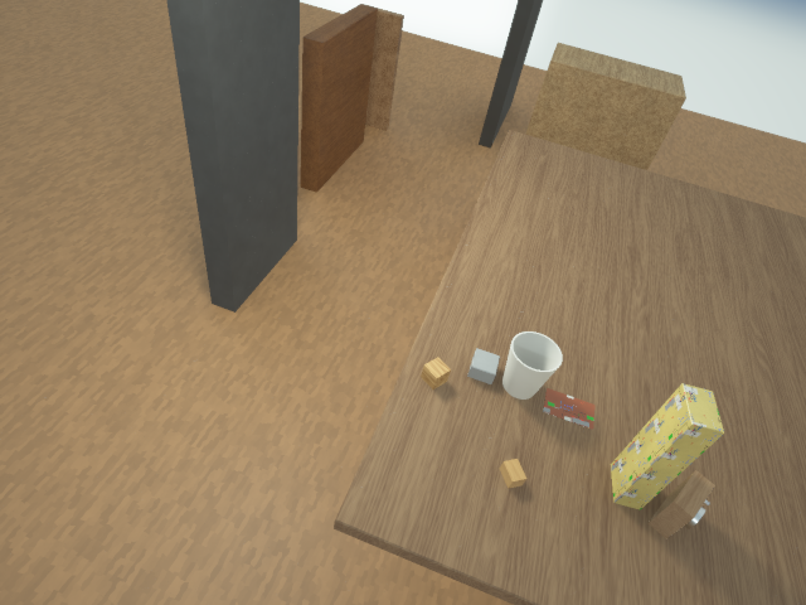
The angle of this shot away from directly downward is 46°.
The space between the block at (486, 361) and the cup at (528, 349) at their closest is 13 mm.
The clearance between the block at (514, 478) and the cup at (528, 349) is 125 mm.
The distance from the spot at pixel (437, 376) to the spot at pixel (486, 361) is 100 mm.
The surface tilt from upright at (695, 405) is 89°.
